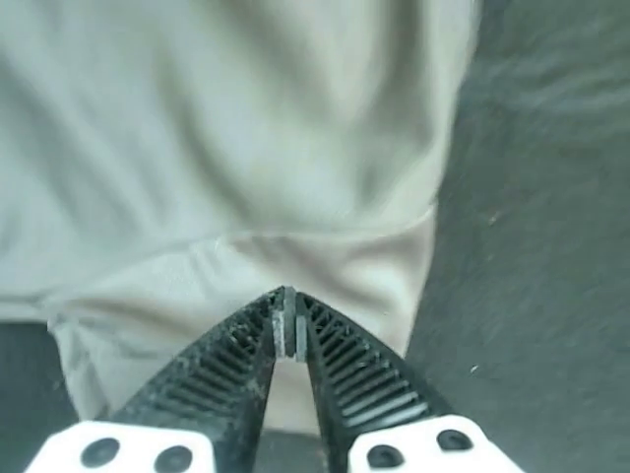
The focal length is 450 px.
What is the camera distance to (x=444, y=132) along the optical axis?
0.502 ft

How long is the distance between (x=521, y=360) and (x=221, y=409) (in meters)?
0.143

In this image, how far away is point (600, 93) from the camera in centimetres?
14.8

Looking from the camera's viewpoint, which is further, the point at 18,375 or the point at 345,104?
the point at 18,375

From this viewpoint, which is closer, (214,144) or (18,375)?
(214,144)

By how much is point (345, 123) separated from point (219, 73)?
0.044m

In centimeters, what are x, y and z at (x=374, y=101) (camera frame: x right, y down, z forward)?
(2.2, -4.3, 15.0)

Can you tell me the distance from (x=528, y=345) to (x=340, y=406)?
0.409 ft

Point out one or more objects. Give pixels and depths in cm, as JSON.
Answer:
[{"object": "shirt", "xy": [227, 148], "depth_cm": 15.1}]

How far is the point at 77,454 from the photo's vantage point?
72 millimetres

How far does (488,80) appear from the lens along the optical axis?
0.147 metres

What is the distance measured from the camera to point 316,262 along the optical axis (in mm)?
159

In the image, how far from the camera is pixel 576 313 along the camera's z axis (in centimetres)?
17.6

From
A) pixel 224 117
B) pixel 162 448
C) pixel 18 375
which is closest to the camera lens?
pixel 162 448

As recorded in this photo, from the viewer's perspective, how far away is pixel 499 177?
6.23 inches

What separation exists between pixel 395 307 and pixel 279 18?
0.348ft

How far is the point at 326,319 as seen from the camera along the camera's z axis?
0.379 feet

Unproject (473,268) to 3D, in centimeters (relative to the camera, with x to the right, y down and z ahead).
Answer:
(6.2, 1.4, 17.0)
